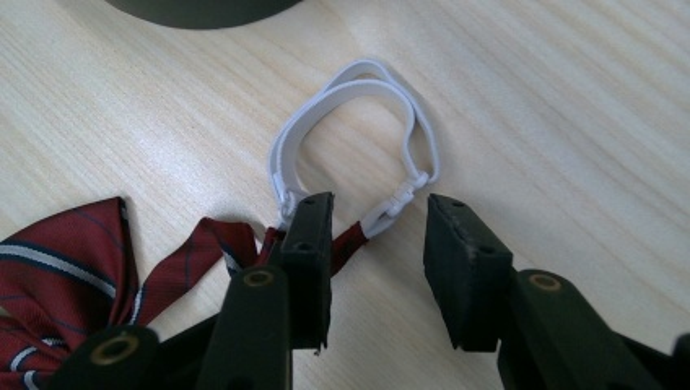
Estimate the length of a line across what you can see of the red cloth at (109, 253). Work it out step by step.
Physical span: about 5.0 cm
Edges: (83, 206), (149, 323)
Span in the image = sqrt((149 - 83)^2 + (323 - 206)^2) = 134 px
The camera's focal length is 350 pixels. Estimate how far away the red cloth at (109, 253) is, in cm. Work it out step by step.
Distance from the camera = focal length * physical span / span in the image = 350 * 5.0 / 134 = 13.1 cm
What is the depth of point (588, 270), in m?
0.118
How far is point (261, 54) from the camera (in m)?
0.127
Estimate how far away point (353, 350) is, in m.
0.127
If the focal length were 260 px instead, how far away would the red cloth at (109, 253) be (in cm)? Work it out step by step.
Distance from the camera = focal length * physical span / span in the image = 260 * 5.0 / 134 = 9.7 cm
